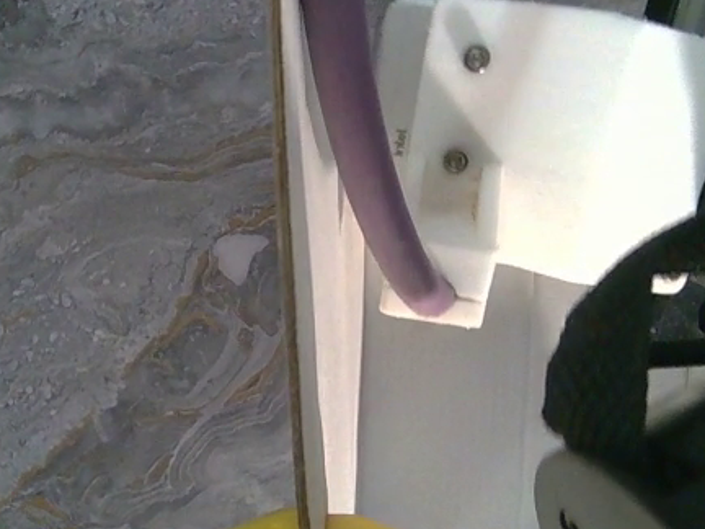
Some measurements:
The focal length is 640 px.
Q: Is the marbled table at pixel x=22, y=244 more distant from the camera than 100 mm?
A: yes
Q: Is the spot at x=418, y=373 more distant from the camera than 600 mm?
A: no
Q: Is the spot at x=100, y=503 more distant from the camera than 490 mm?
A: no
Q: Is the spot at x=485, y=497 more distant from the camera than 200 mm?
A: yes
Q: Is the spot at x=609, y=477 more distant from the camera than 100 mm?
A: no
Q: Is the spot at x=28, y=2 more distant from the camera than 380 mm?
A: no
